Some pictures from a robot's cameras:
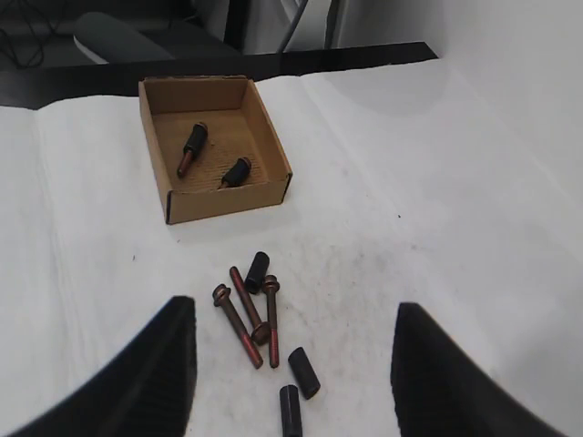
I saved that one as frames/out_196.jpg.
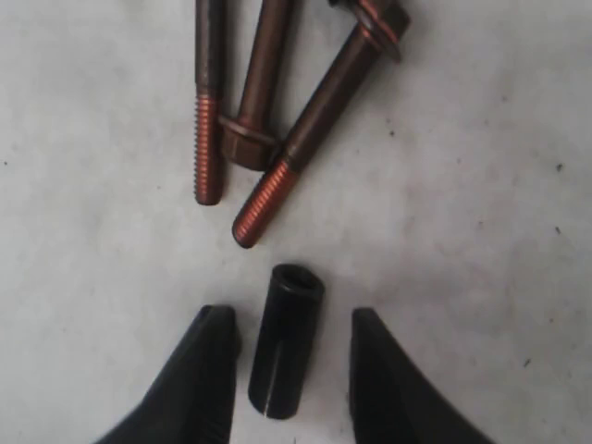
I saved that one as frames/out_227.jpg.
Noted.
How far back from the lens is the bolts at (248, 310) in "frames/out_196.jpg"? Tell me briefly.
Looking through the camera, the bolts at (248, 310) in "frames/out_196.jpg" is about 15.2 inches away.
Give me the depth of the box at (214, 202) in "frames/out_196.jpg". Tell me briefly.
From the lens, the box at (214, 202) in "frames/out_196.jpg" is about 17.1 inches away.
